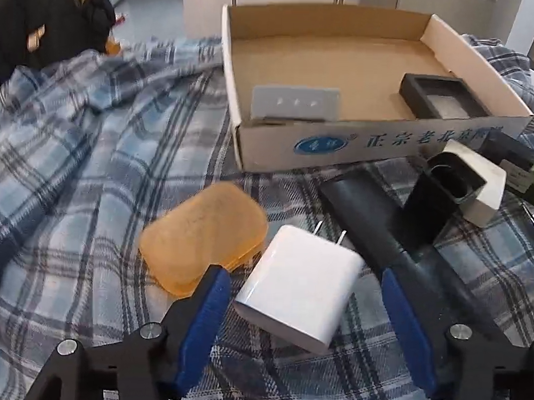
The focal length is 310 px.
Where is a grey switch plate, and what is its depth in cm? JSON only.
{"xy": [295, 102], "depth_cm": 15.8}
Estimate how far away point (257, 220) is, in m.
0.147
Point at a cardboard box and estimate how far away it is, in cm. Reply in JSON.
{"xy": [372, 143], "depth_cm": 18.6}
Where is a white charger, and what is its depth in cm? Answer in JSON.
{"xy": [299, 296], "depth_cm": 11.5}
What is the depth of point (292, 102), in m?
0.158
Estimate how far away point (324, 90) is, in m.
0.156
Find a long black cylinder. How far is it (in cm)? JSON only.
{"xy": [377, 218], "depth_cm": 15.7}
